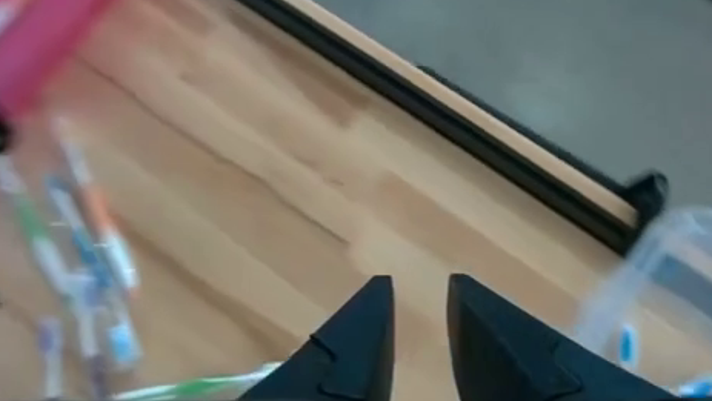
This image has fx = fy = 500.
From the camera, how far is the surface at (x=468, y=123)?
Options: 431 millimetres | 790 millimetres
431 millimetres
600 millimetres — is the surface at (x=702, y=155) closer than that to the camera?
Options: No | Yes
No
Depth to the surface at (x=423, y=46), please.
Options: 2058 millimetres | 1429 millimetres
1429 millimetres
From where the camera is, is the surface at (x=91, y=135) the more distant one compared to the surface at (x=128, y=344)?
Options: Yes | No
Yes
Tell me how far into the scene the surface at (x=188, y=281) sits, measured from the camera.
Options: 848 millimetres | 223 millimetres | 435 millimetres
435 millimetres
